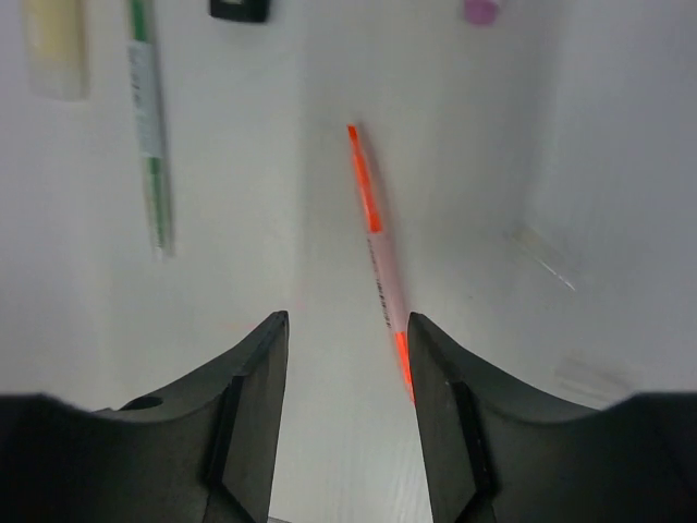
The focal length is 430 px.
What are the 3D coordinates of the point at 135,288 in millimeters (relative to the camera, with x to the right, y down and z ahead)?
(-120, 12, 234)

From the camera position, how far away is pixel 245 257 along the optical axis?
213mm

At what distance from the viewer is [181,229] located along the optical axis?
215 millimetres

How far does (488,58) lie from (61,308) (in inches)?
10.36

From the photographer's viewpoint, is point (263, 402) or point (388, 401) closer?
point (263, 402)

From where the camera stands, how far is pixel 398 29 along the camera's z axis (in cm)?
16.5

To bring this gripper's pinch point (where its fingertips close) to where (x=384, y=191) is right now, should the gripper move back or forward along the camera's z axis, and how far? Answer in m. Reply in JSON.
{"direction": "forward", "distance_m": 0.038}

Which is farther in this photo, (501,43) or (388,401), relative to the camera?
(388,401)

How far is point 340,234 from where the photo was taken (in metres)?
0.198

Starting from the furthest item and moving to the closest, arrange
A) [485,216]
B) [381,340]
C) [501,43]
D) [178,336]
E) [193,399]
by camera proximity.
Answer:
[178,336], [381,340], [485,216], [501,43], [193,399]

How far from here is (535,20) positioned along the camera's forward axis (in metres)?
0.155

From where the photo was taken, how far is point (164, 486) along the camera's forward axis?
0.187ft

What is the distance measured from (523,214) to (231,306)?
0.489 feet

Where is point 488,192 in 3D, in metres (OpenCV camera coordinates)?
(0.057, -0.031, 0.178)

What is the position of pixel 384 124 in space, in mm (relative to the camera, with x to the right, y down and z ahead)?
(13, -59, 178)

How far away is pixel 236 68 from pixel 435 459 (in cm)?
17.0

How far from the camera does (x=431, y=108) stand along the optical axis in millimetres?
172

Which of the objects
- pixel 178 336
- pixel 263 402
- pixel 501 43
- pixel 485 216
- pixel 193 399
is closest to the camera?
pixel 193 399

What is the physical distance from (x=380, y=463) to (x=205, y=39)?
229 millimetres

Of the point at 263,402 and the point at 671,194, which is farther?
the point at 671,194

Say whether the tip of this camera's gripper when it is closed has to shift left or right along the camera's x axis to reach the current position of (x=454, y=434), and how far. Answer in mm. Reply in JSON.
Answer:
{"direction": "right", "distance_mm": 21}

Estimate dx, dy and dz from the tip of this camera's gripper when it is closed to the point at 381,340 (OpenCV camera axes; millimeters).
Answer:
(16, 17, 62)

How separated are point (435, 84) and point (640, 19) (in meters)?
0.073

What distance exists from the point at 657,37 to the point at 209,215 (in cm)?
19.6

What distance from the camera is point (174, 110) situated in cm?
19.5

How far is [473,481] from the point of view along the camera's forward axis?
70mm

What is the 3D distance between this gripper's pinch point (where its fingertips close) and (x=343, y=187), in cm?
6.8
